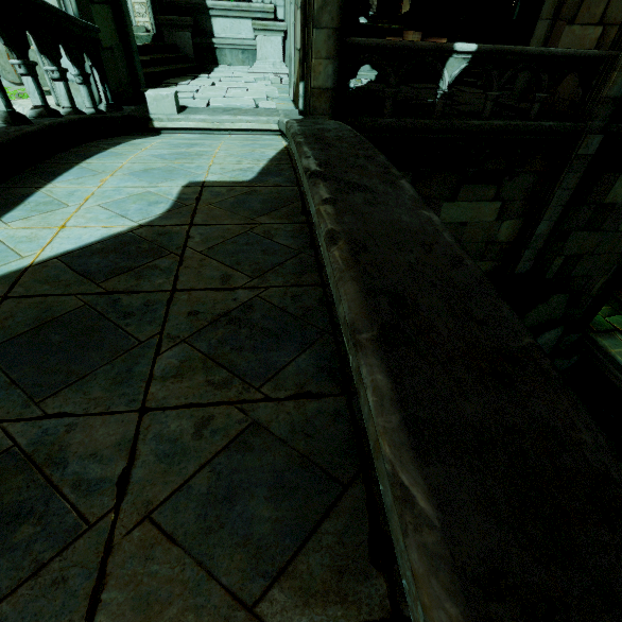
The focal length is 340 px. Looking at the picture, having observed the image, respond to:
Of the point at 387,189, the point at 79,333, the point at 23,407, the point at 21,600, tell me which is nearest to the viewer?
the point at 21,600

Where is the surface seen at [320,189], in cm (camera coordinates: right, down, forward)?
(6, -88, 241)

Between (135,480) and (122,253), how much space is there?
1540 mm

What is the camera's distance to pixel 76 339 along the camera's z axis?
1726 millimetres

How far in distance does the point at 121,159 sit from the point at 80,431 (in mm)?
3406

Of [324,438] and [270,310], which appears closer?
[324,438]

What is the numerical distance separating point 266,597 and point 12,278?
7.18 feet

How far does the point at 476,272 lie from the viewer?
69.3 inches

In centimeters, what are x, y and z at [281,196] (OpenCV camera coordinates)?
(-27, -104, 305)

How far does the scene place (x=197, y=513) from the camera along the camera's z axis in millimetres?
1229

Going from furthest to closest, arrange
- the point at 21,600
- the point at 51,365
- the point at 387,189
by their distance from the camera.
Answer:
the point at 387,189
the point at 51,365
the point at 21,600

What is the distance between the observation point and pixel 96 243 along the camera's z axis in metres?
2.33

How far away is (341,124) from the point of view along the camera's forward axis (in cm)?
431

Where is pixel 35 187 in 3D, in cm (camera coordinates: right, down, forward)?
(-245, -110, 297)

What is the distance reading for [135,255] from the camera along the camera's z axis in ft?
7.40

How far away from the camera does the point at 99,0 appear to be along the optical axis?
228 inches

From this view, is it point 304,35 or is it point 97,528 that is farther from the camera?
point 304,35

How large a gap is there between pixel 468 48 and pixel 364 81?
4.45 m

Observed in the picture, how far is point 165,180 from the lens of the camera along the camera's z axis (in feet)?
10.6

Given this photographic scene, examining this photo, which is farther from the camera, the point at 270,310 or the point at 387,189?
the point at 387,189

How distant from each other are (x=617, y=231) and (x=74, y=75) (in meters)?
12.6

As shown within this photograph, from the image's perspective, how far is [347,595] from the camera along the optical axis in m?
1.10

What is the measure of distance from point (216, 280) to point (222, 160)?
7.78 feet
